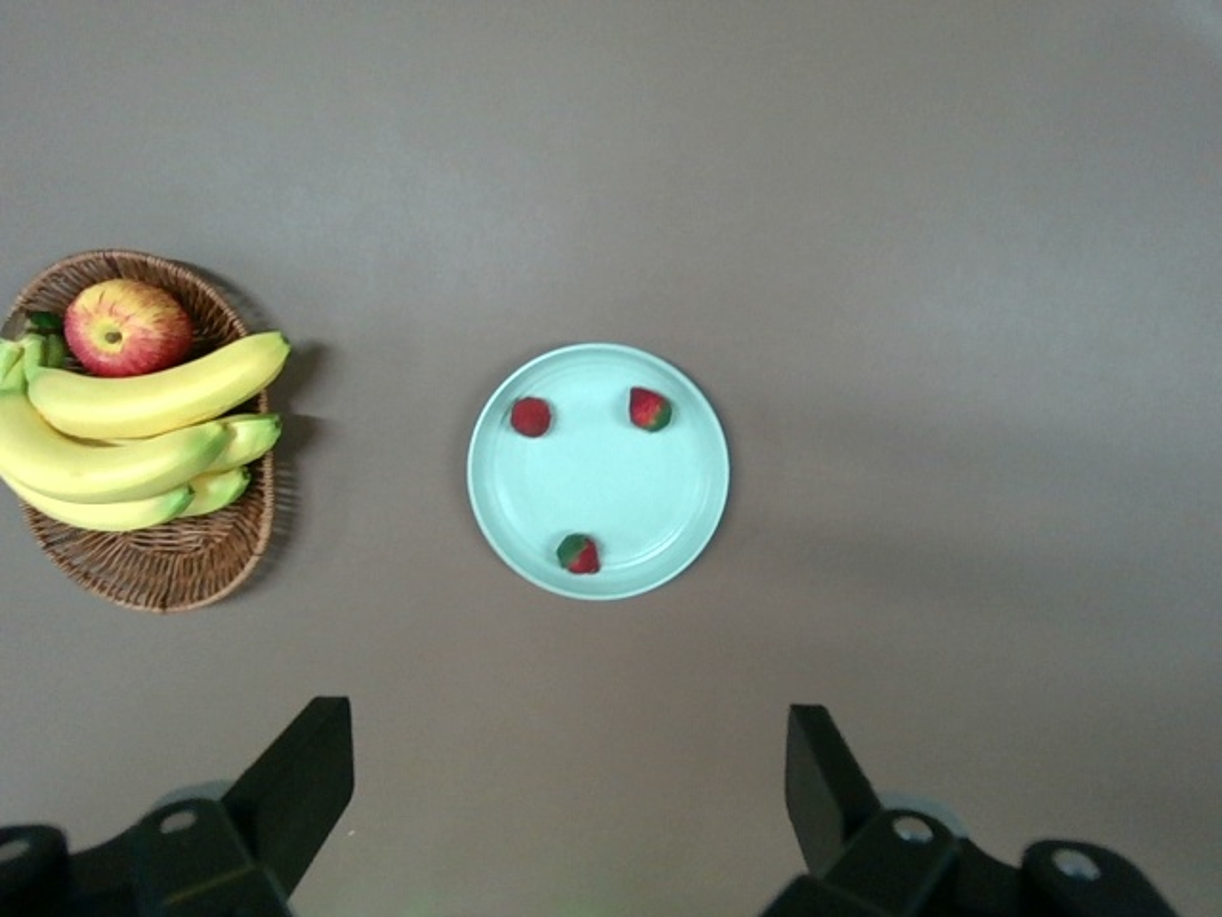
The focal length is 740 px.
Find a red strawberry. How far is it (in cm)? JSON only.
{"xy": [579, 553], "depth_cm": 57.7}
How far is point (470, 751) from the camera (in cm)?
64.0
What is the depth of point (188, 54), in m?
0.535
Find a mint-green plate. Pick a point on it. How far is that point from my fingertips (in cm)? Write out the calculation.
Where the fingertips would meet: at (570, 746), depth: about 16.4 cm
Mint-green plate: at (642, 491), depth: about 58.5 cm
Forward = object depth - fingertip depth = 58.5 - 16.4 = 42.1 cm
Right of the fingertips: about 3.0 cm
Down from the fingertips: about -4.2 cm
Distance = sqrt(forward^2 + right^2 + down^2) = sqrt(42.1^2 + 3.0^2 + (-4.2)^2) = 42.4 cm
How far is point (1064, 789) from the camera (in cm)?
62.9
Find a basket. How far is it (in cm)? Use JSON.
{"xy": [180, 564], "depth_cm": 60.1}
